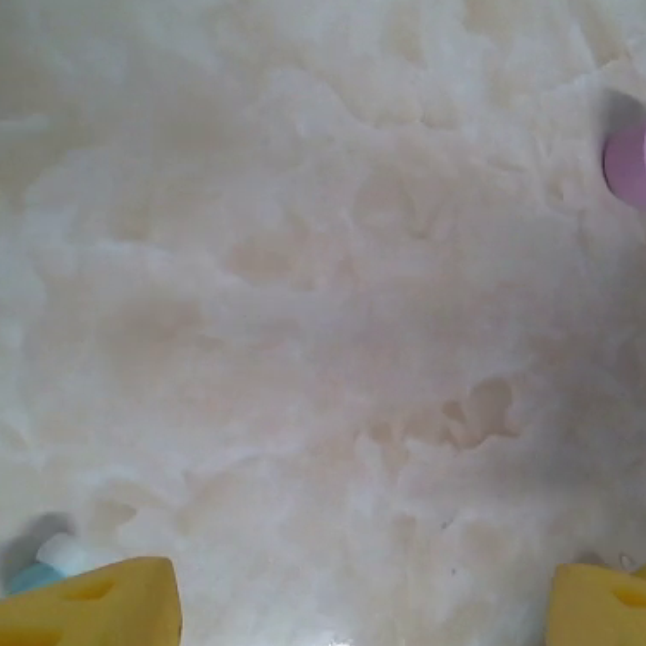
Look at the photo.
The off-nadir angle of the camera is 33°.
